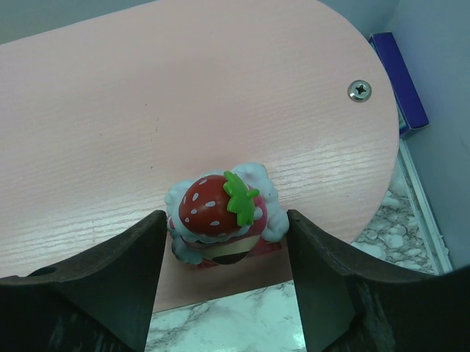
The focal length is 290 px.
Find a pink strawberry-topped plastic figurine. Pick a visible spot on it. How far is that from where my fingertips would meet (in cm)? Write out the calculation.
Where the fingertips would meet: pixel (225, 215), depth ≈ 14.9 cm
Pink strawberry-topped plastic figurine: pixel (228, 216), depth ≈ 8.7 cm
Ahead = object depth - fingertip depth = 8.7 - 14.9 = -6.2 cm
Right of the fingertips ≈ 0.3 cm
Down from the fingertips ≈ -0.8 cm
Straight-line distance = sqrt(ahead^2 + right^2 + down^2) = sqrt((-6.2)^2 + 0.3^2 + (-0.8)^2) = 6.3 cm
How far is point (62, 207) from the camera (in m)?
0.162
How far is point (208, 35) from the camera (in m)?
0.171
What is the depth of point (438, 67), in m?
0.438
